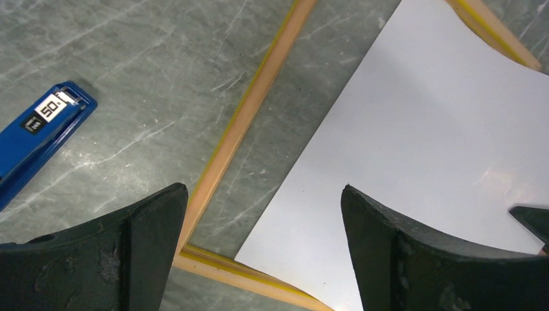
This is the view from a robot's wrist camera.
What distance is the point at <81, 269> from the camera at?
[A] 3 inches
[B] 6 inches
Answer: [A]
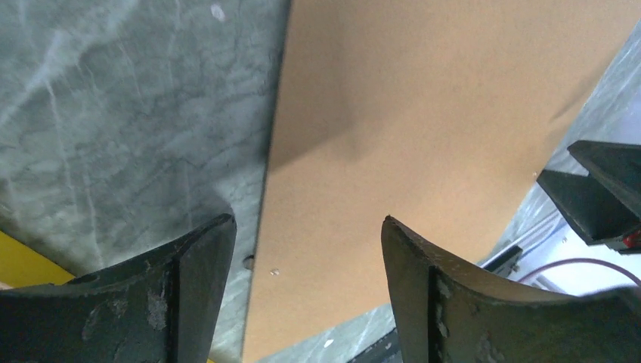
What distance is the point at <392, 194> from the camera at?
[A] 8 inches
[B] 4 inches
Answer: [A]
